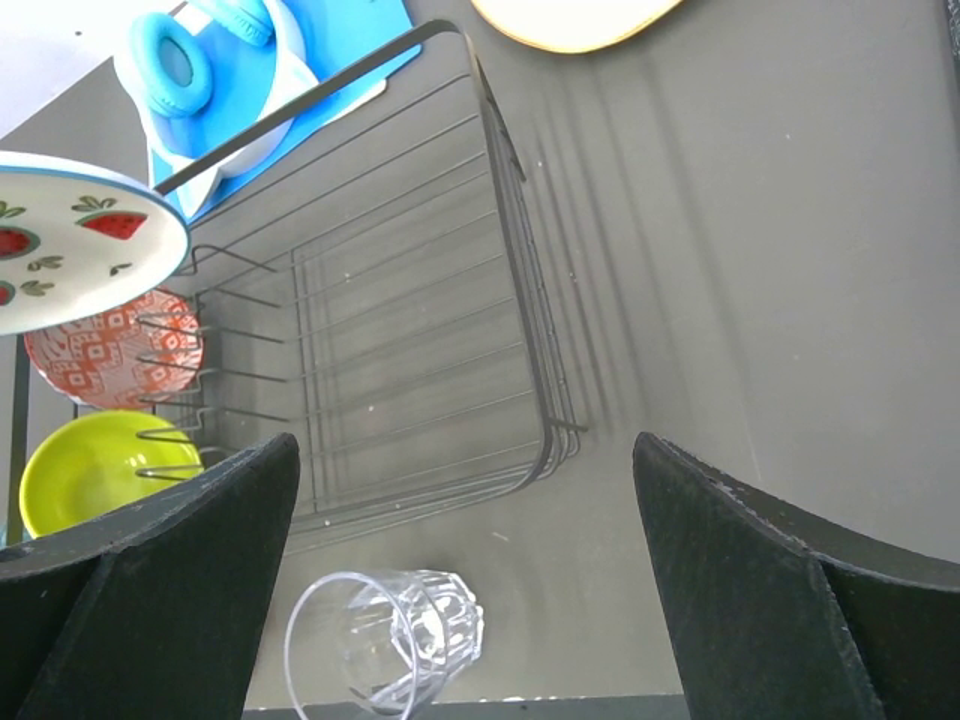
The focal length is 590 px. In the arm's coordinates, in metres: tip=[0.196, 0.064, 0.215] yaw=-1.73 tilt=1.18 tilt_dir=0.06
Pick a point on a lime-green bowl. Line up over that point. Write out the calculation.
Lime-green bowl: at (81, 476)
Going straight down, the gripper lands at: (643, 483)
Offset right in the image ≈ -0.370 m
Offset up in the image ≈ 0.008 m
Image right, in the arm's axes = (cos(yaw), sin(yaw)) = (cos(-1.73), sin(-1.73)) = (-0.159, -0.987)
Image up, in the arm's axes = (-sin(yaw), cos(yaw)) = (0.987, -0.159)
Move = offset right × image right + offset up × image up = -0.370 × (-0.159, -0.987) + 0.008 × (0.987, -0.159) = (0.067, 0.364) m
Goal = tip + move = (0.196, 0.064) + (0.067, 0.364) = (0.263, 0.428) m
Distance to move = √(0.067² + 0.364²) = 0.370 m
Lined up before the move (within 0.02 m)? 0.370 ≥ 0.02, so no
